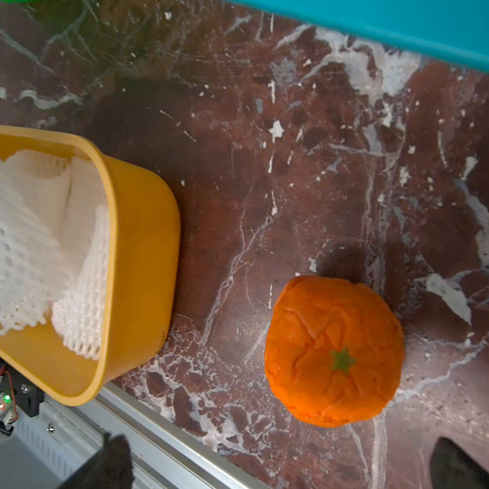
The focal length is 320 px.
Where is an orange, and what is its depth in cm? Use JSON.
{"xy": [336, 338], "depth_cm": 13.0}
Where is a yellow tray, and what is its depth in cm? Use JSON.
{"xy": [144, 214], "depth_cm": 19.9}
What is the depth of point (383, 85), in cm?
16.7
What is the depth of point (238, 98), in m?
0.210
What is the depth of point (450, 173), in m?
0.155
